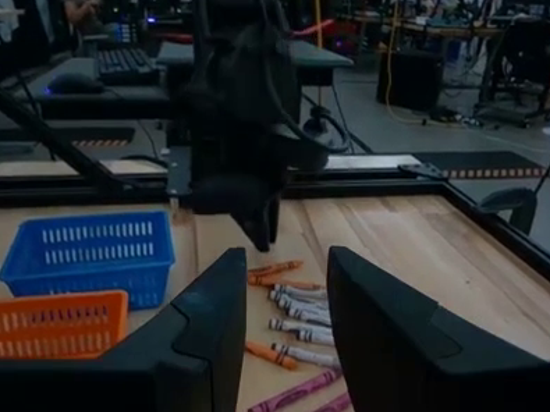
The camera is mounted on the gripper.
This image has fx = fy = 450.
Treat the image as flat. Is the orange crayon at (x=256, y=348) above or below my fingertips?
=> below
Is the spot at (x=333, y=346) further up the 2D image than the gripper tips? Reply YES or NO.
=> NO
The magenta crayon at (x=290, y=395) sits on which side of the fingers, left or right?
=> right
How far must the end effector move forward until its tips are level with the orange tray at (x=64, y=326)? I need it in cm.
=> around 21.1 cm
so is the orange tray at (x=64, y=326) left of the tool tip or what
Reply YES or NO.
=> YES
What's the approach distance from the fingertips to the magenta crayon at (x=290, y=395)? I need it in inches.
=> around 6.9 in
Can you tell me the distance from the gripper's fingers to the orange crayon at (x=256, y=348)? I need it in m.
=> around 0.307 m
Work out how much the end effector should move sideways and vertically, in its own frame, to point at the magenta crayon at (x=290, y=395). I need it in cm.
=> 2.6 cm to the right; 21.7 cm down
